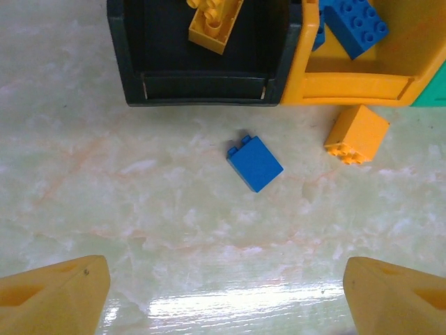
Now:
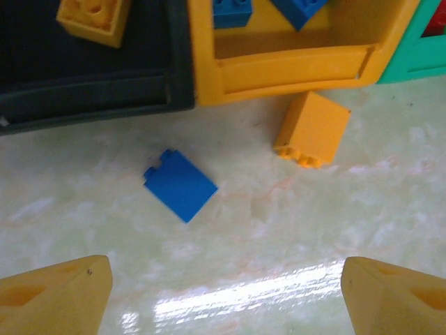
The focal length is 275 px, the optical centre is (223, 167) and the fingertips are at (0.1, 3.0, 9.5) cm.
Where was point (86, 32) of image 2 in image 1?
[204, 40]
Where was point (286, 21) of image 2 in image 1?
[344, 51]
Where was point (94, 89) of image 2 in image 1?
[212, 82]
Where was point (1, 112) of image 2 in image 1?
[145, 89]
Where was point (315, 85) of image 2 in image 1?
[366, 100]
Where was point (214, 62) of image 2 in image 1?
[303, 74]
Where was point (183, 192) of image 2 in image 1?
[257, 169]
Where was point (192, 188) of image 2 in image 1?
[265, 166]
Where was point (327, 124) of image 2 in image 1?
[372, 131]
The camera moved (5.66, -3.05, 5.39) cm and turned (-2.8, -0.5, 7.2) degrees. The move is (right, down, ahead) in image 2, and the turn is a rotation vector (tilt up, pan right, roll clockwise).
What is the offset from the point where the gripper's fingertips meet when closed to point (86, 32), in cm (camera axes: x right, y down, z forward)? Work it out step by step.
In image 1: (204, 40)
Lens distortion: small
Without the rotation = (204, 40) rotated by (2.8, 0.5, -7.2) degrees = (189, 27)
Shift in x = 189 − 86 = 103 px
Pixels from centre = 189 − 223 = -34 px
Depth = (focal length × move right − pixels from centre × move ahead) / shift = (275 × 5.66 − (-34) × 5.39) / 103 = (1556.5 − (-183.26)) / 103 = 1739.76 / 103 = 16.9 cm
Right of the camera = (x − centre x) × depth / focal length = (86 − 223) × 16.9 / 275 = -8.4 cm
Down from the camera = (y − centre y) × depth / focal length = (32 − 167) × 16.9 / 275 = -8.3 cm
From the fingertips = (right, down, depth) − fingertips = (-8.4, -8.3, 16.9) − (0.1, 3.0, 9.5) = (-8.5, -11.3, 7.4) cm
Between the fingers? no
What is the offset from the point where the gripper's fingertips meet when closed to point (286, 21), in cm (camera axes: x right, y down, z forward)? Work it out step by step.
In image 1: (344, 51)
Lens distortion: small
Without the rotation = (344, 51) rotated by (2.8, 0.5, -7.2) degrees = (333, 19)
Shift in x = 333 − 286 = 47 px
Pixels from centre = 333 − 223 = 110 px
Depth = (focal length × move right − pixels from centre × move ahead) / shift = (275 × 5.66 − 110 × 5.39) / 47 = (1556.5 − 592.9) / 47 = 963.6 / 47 = 20.5 cm
Right of the camera = (x − centre x) × depth / focal length = (286 − 223) × 20.5 / 275 = 4.7 cm
Down from the camera = (y − centre y) × depth / focal length = (21 − 167) × 20.5 / 275 = -10.9 cm
From the fingertips = (right, down, depth) − fingertips = (4.7, -10.9, 20.5) − (0.1, 3.0, 9.5) = (4.6, -13.9, 11.0) cm
Between the fingers? no
